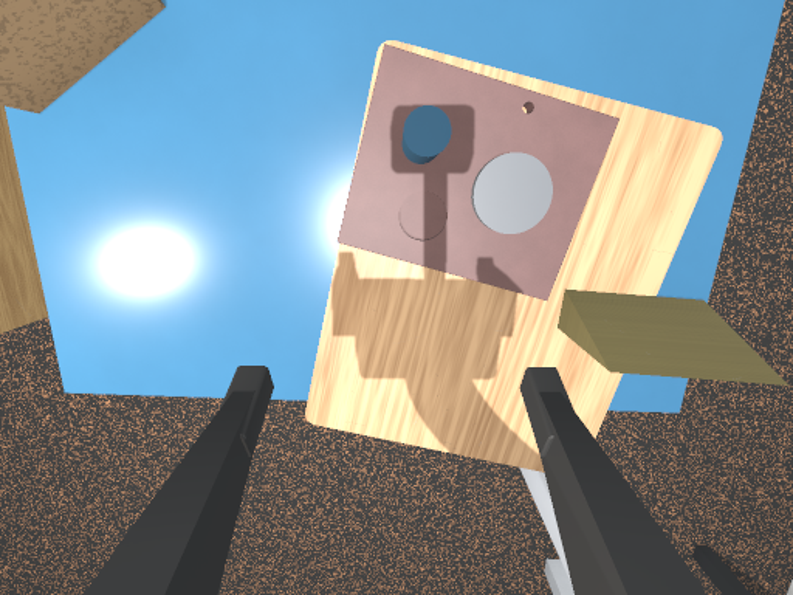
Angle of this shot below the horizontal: 75 deg
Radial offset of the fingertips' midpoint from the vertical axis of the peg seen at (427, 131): 0.090 metres
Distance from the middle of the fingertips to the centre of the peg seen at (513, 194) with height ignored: 0.094 metres
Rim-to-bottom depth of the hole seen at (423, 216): 0.005 metres
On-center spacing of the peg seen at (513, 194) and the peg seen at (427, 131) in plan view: 0.067 metres
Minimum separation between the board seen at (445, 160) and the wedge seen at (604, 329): 0.016 metres
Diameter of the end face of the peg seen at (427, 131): 0.024 metres
